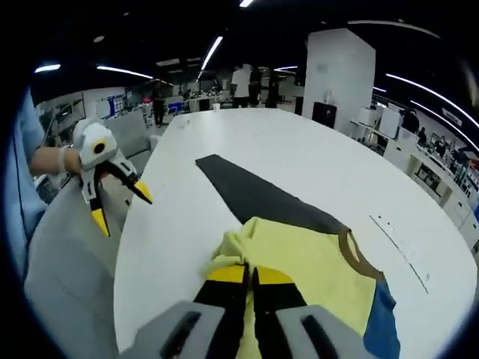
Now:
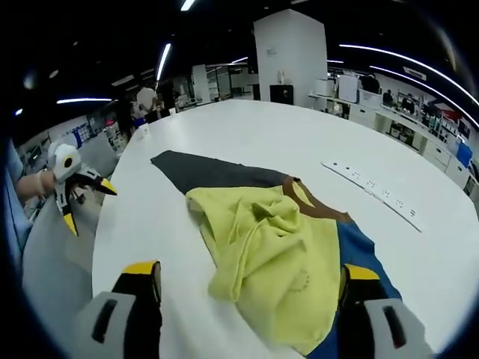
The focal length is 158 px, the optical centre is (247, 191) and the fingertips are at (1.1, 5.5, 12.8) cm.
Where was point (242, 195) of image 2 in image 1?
[301, 238]
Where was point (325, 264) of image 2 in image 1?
[358, 317]
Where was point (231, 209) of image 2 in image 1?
[286, 250]
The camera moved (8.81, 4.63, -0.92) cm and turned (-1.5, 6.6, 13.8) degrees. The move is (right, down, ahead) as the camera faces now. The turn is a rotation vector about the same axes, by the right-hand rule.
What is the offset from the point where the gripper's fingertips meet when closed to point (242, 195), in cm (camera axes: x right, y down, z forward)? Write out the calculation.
Match in image 1: (301, 238)
Lens distortion: too large to triangulate
Depth by eye ≈ 27.2 cm
Right of the camera ≈ -1.0 cm
Down from the camera ≈ 0.8 cm
From the fingertips = (right, down, depth) − fingertips = (-1.0, 0.8, 27.2) − (1.1, 5.5, 12.8) = (-2.1, -4.7, 14.4) cm
Between the fingers? no
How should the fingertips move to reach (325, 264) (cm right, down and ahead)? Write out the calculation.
Match in image 1: (358, 317)
Lens distortion: too large to triangulate
Depth by eye ≈ 16.2 cm
Right of the camera ≈ 9.6 cm
Down from the camera ≈ 9.0 cm
From the fingertips = (right, down, depth) − fingertips = (9.6, 9.0, 16.2) − (1.1, 5.5, 12.8) = (8.5, 3.5, 3.4) cm
Between the fingers? no
